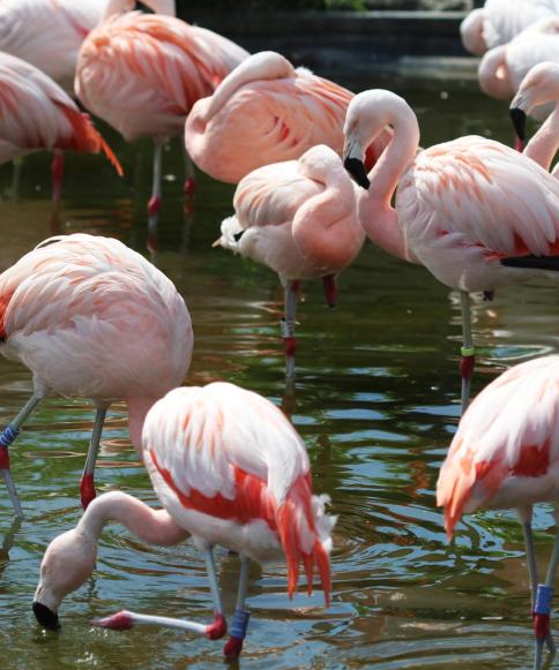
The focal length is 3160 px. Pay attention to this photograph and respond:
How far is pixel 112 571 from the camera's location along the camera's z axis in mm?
8578

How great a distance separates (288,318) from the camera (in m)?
12.2

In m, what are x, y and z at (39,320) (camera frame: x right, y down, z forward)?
(-0.70, -0.04, 9.17)

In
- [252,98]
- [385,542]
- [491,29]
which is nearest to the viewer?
[385,542]

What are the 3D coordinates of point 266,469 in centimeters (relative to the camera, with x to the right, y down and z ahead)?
(-3, 31, 730)

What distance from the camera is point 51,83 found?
52.1 feet

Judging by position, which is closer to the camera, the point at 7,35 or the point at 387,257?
the point at 387,257

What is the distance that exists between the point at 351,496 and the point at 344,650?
7.02ft

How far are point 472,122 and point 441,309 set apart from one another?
9024mm

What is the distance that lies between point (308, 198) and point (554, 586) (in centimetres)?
361

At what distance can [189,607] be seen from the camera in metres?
8.11

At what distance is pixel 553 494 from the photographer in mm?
7457

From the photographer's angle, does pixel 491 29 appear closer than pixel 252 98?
No

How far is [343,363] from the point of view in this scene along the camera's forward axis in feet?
41.3

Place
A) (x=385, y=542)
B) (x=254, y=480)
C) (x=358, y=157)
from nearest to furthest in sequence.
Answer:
(x=254, y=480)
(x=385, y=542)
(x=358, y=157)

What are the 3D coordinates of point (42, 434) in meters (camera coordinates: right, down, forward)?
(-0.81, 0.34, 10.81)

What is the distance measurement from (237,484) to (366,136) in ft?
13.7

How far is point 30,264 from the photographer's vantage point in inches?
372

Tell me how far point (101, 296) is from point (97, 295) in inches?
0.8

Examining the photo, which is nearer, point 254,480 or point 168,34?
point 254,480

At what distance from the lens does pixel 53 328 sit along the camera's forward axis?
30.0 ft

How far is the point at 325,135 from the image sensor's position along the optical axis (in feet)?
46.5

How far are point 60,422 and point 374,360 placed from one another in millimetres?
1995
